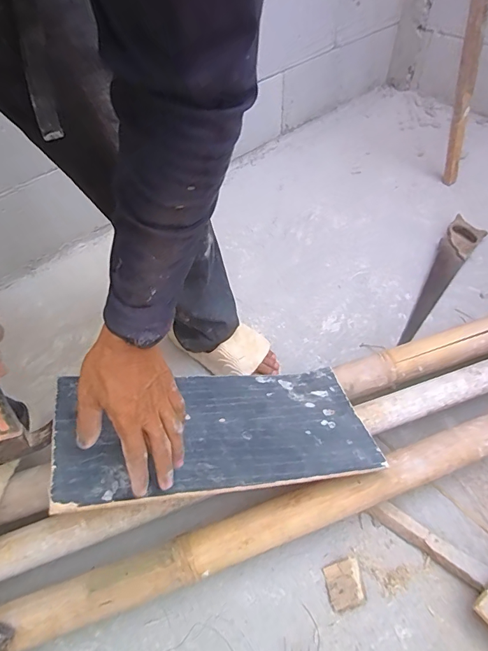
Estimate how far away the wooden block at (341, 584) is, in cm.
61.9
